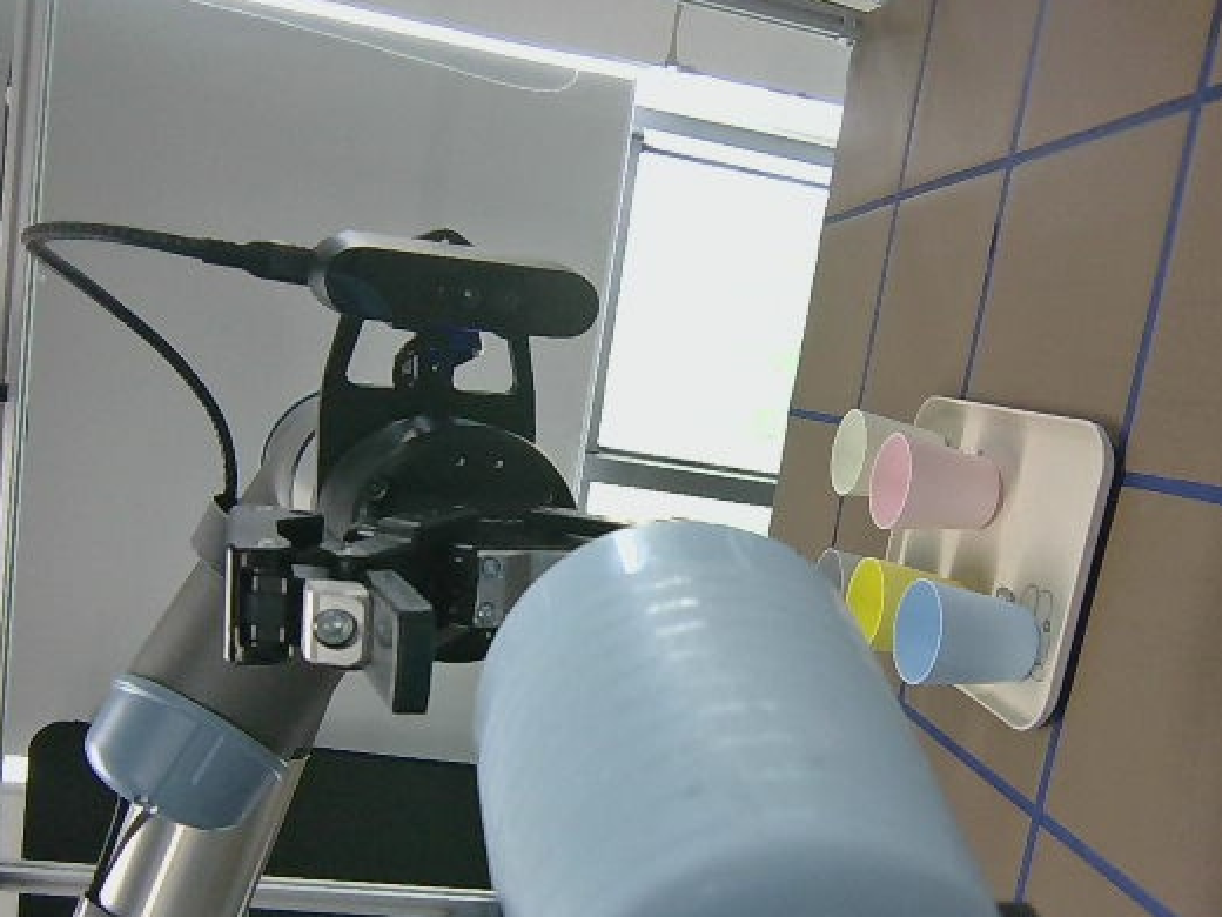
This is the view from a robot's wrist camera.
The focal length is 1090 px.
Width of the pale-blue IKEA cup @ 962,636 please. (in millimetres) 64 millimetres
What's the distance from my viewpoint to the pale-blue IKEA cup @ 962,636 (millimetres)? 751 millimetres
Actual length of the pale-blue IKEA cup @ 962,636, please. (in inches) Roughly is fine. 4 inches
